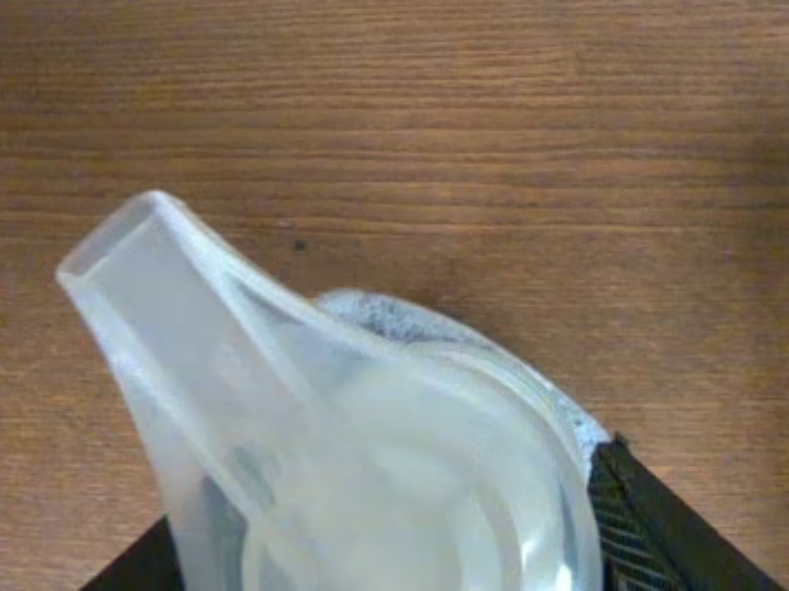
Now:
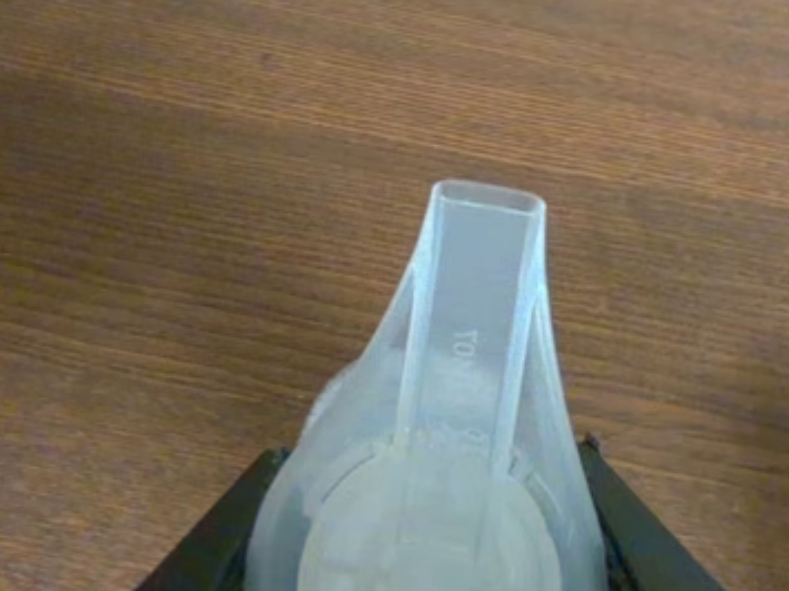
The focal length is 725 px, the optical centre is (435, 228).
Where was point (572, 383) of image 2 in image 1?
[546, 158]
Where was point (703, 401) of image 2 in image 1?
[688, 149]
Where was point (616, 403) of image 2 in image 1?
[596, 169]
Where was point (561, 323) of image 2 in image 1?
[528, 99]
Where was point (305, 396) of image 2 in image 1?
[285, 226]
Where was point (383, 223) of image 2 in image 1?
[330, 35]
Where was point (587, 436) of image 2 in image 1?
[567, 208]
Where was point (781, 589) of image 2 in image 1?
[781, 319]
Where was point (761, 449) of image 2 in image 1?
[754, 187]
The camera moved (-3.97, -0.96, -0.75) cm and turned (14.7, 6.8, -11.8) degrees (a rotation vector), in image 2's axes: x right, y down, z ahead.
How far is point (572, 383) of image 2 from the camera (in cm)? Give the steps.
Match in image 1: (546, 158)
Lens distortion: small
With the camera's turn undone = (546, 158) rotated by (-14.7, -6.8, 11.8) degrees = (453, 359)
Parallax in x = 453 − 572 = -119 px
Pixels from centre = 453 − 435 = 18 px
Depth = (focal length × move right − pixels from centre × move ahead) / parallax = (725 × (-3.97) − 18 × (-0.75)) / (-119) = (-2878.25 − (-13.5)) / (-119) = -2864.75 / (-119) = 24.1 cm
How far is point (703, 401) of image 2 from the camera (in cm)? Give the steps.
Match in image 1: (688, 149)
Lens distortion: small
With the camera's turn undone = (688, 149) rotated by (-14.7, -6.8, 11.8) degrees = (589, 378)
Parallax in x = 589 − 703 = -114 px
Pixels from centre = 589 − 435 = 154 px
Depth = (focal length × move right − pixels from centre × move ahead) / parallax = (725 × (-3.97) − 154 × (-0.75)) / (-114) = (-2878.25 − (-115.5)) / (-114) = -2762.75 / (-114) = 24.2 cm
